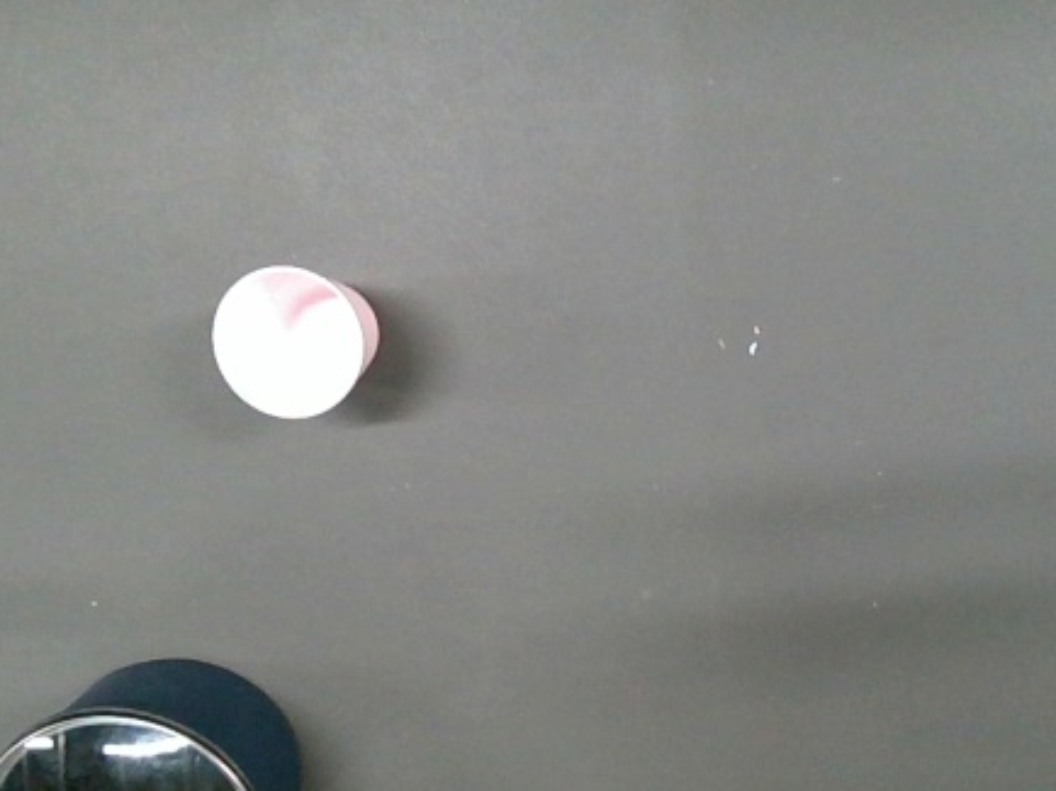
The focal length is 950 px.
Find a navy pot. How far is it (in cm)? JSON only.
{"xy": [144, 789], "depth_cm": 56.8}
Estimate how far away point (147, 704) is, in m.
0.573
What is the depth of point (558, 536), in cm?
59.6
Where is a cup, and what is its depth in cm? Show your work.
Location: (293, 337)
Edges: (214, 312), (363, 373)
Size in pixels = √((363 − 214)² + (373 − 312)²) = 161 px
Physical size ≈ 8.3 cm
Distance = focal length × physical size ÷ size in pixels = 950 × 8.3 ÷ 161 = 49.0 cm
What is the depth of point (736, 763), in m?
0.642
